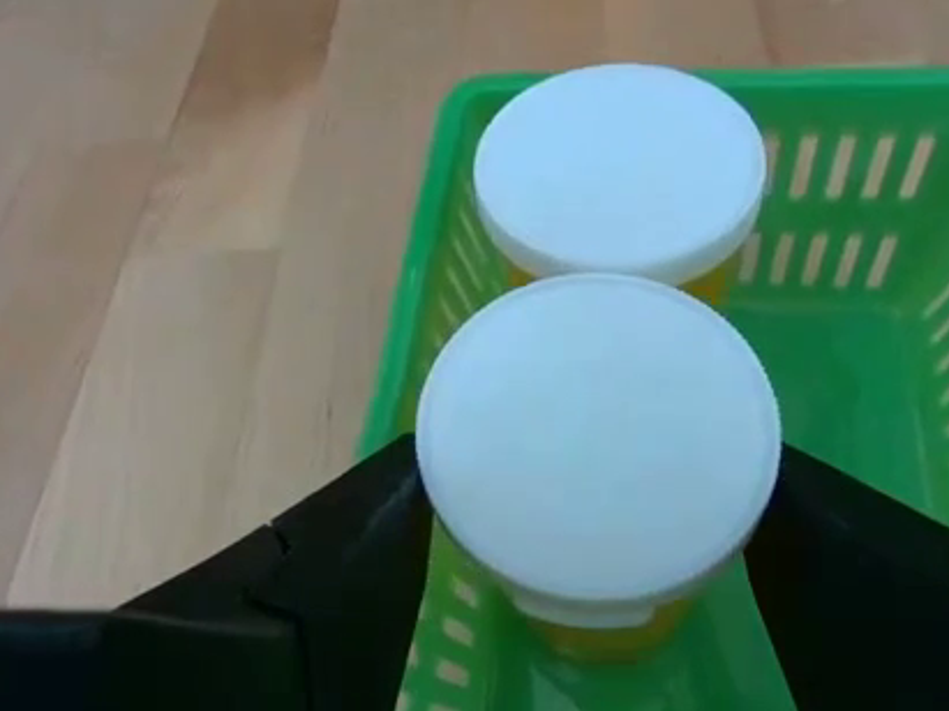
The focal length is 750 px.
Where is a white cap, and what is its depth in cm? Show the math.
Position in the image: (599, 435)
Edges: (478, 314), (720, 565)
Apparent size = √((720 - 478)² + (565 - 314)²) = 349 px
Actual size ≈ 4.4 cm
Depth = focal length · actual size / apparent size = 750 · 4.4 / 349 = 9.5 cm
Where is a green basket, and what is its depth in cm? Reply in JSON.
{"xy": [947, 301], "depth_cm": 15.8}
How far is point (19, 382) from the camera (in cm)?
19.4
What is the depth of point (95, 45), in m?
0.271
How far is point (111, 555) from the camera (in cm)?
16.5
